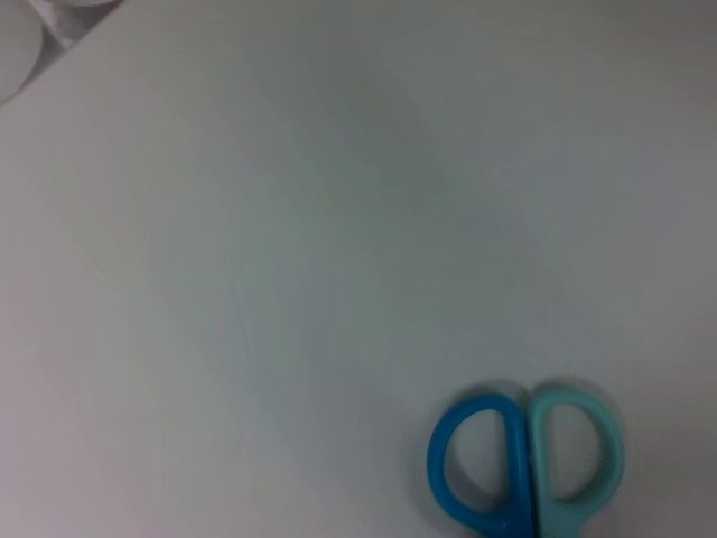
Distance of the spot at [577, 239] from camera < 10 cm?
nope
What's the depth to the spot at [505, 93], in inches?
The spot at [505, 93] is at a depth of 7.5 in.
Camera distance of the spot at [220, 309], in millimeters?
In this image, the depth of the spot at [220, 309] is roughly 180 mm.
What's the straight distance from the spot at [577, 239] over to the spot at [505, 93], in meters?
The distance of the spot at [577, 239] from the spot at [505, 93] is about 0.045 m.
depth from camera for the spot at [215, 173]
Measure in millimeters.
The z-distance from the camera to the spot at [215, 173] is 182 mm.
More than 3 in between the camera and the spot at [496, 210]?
yep
